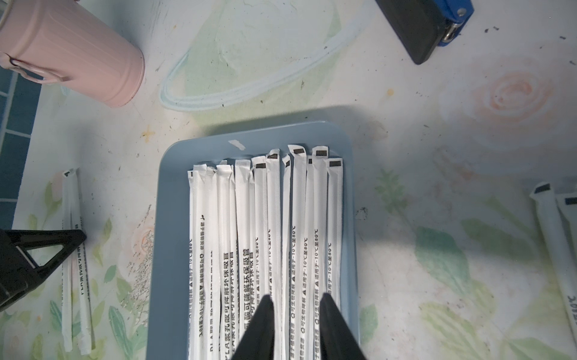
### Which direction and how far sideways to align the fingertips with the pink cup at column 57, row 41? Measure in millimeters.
244 millimeters to the left

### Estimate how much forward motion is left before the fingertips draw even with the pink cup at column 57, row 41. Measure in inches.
Approximately 7.3 inches

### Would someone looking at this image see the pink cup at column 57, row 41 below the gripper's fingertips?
No

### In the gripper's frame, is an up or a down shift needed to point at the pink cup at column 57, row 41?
Up

